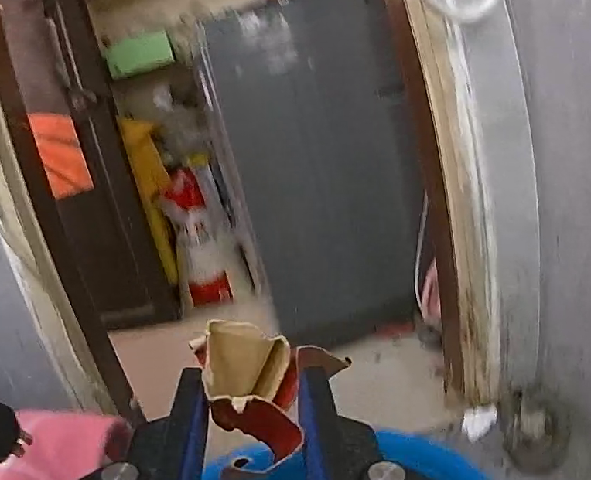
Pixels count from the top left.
I need to know: is the tan scrap seen at 248,374 over 6 inches from the camera? Return a boolean.
false
I need to know: is pixel 307,202 over 100 inches from the camera? Return a boolean.
false
I need to know: is pixel 151,21 over 40 inches from the camera? Return a boolean.
true
